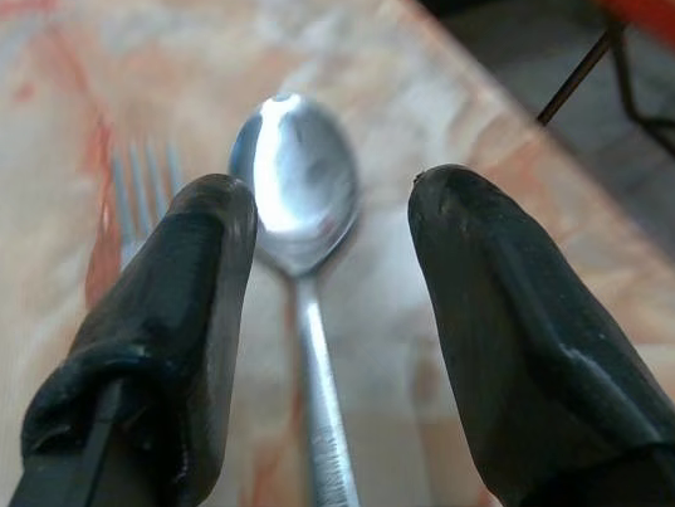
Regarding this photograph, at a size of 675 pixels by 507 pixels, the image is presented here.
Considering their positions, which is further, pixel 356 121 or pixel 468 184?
pixel 356 121

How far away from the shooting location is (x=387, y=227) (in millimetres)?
148

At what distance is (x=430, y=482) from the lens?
0.347ft

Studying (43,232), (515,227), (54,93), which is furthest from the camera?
(54,93)

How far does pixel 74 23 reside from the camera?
0.260 meters

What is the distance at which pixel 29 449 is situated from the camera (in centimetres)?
6.0

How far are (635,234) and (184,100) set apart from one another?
0.168 metres

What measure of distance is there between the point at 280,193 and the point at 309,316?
40mm

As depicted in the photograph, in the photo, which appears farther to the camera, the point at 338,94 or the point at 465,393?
the point at 338,94

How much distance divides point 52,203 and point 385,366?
131 mm

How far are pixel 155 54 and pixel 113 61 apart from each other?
0.020 metres

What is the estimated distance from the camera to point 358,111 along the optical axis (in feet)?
0.610

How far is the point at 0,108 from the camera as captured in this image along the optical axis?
0.216 m

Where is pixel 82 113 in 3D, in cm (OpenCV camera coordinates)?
(-10.8, -5.9, 20.5)

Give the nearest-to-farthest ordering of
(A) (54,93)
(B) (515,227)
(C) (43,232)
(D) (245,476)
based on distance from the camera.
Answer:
(B) (515,227), (D) (245,476), (C) (43,232), (A) (54,93)

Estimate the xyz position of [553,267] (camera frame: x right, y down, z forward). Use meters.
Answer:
(0.027, 0.002, 0.065)

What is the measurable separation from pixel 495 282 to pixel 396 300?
0.068 metres

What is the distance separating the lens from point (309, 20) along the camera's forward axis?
0.234 metres

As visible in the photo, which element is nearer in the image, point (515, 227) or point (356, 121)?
point (515, 227)

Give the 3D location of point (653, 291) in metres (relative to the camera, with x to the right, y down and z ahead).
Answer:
(0.080, 0.010, 0.132)

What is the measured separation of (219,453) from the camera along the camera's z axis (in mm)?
71

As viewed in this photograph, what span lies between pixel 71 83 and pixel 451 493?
22.5cm

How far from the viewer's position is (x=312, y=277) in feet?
0.457
